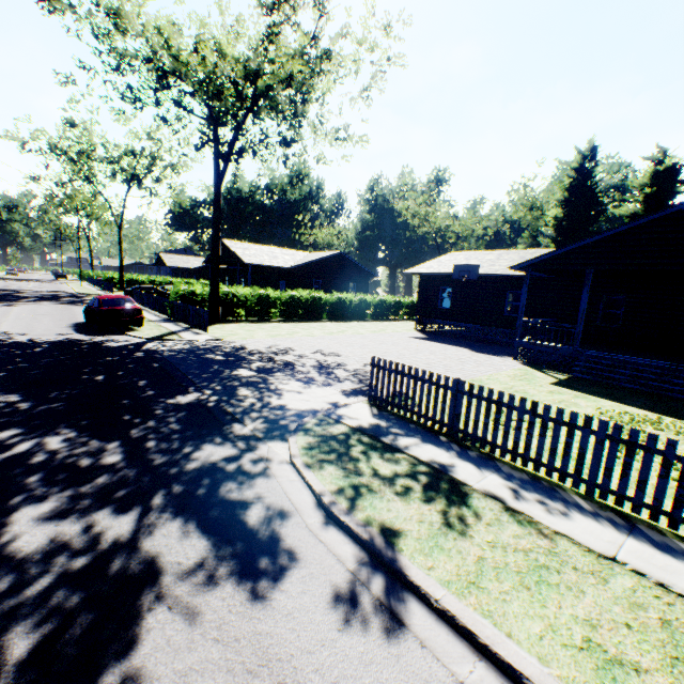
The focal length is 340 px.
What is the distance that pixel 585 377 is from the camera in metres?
13.4

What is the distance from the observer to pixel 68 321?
1900cm

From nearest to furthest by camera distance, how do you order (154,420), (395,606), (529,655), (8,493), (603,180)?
(529,655)
(395,606)
(8,493)
(154,420)
(603,180)

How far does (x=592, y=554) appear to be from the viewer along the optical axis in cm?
400

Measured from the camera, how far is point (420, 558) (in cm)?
374

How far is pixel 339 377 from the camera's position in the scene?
11.3m

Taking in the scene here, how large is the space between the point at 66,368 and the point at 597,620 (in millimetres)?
12681

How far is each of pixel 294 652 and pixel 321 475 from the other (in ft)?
8.18

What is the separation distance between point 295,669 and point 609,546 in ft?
12.8

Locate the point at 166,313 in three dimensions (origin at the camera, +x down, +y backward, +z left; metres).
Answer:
(-1.98, -23.95, 12.31)

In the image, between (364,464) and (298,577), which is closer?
(298,577)

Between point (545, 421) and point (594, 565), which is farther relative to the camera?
point (545, 421)

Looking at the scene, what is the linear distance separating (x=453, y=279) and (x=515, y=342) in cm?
917

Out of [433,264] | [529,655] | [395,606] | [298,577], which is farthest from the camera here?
[433,264]

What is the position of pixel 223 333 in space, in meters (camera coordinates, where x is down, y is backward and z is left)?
(-0.43, -18.53, 6.40)

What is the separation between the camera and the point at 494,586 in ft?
11.3

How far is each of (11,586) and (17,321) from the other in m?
20.3

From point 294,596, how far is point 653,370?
15264mm

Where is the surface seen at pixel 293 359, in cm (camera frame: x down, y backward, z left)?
(70, -1353, 192)

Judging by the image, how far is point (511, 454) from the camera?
619 cm

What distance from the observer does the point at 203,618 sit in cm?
302

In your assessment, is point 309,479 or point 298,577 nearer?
point 298,577

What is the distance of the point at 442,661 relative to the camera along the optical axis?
111 inches
